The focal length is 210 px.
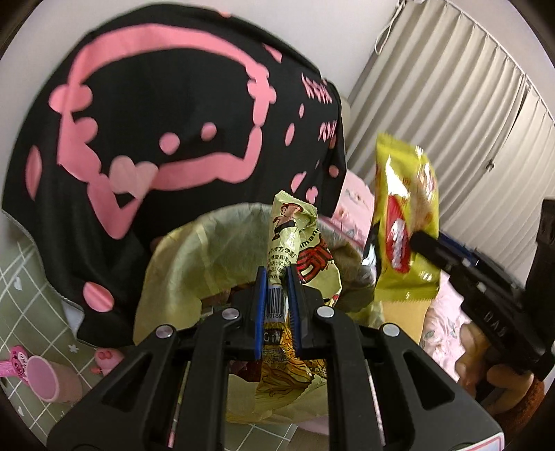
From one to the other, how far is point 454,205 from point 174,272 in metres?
2.15

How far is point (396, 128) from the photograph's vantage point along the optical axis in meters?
1.44

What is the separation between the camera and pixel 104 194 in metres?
0.16

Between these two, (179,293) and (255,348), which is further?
(179,293)

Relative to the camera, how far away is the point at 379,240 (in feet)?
0.43

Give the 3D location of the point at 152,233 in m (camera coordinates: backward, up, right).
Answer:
(-0.239, -0.014, -0.154)

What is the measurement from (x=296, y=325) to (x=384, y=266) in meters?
0.09

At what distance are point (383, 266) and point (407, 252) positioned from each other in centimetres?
2.4

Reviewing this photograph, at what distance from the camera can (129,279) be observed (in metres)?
0.19

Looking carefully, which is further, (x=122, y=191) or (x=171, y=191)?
(x=171, y=191)

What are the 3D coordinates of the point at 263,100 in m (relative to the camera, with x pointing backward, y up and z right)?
(-0.255, 0.165, -0.015)

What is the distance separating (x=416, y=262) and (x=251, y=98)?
252 mm

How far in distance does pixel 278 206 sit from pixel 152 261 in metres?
0.13

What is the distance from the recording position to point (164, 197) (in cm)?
21.3

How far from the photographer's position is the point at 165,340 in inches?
2.40

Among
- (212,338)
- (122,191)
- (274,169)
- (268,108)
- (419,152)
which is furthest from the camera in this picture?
(274,169)

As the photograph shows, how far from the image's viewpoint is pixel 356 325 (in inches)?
2.69

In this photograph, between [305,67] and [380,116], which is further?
[380,116]

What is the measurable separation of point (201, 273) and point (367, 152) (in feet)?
6.03

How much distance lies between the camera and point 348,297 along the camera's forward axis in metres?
0.23

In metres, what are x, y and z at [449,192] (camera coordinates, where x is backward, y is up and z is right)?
(-1.419, 0.269, 1.565)

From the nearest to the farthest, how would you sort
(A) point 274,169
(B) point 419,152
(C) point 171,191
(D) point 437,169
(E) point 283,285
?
(E) point 283,285 < (B) point 419,152 < (C) point 171,191 < (A) point 274,169 < (D) point 437,169

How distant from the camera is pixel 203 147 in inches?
8.08
